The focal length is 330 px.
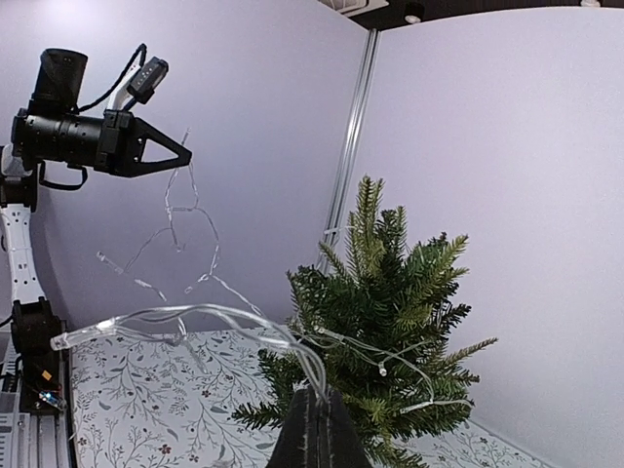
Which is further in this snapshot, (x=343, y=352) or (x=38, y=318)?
(x=38, y=318)

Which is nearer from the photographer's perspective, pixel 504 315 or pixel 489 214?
pixel 504 315

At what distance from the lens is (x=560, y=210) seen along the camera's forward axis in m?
0.522

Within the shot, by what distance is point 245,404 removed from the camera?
55.1 cm

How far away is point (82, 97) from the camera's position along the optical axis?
21.21 inches

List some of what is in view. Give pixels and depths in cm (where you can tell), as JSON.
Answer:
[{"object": "string", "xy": [199, 308]}, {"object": "tree", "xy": [390, 323], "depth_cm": 31.0}]

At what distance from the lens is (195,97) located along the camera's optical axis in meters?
0.689

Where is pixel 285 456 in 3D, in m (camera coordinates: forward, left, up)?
(0.059, 0.006, -0.048)

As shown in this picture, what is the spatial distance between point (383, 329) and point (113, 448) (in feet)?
1.388

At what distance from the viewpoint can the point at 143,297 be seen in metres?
0.729

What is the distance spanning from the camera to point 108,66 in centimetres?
55.3

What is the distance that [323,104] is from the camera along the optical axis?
2.953 ft

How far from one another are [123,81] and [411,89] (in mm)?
736

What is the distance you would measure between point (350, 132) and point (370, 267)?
74.6 cm

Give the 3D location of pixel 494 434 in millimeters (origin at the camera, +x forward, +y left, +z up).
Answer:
(545, -385, -430)

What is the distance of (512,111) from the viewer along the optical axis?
1.964 feet

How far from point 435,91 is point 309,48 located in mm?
359
